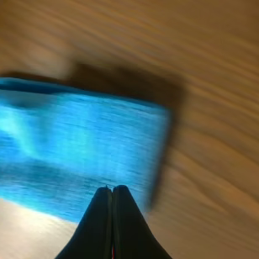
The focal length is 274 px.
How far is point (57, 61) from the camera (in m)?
0.233
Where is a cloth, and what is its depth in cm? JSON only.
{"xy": [65, 145], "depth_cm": 21.9}
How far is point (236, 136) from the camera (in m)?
0.210
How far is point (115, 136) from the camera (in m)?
0.207
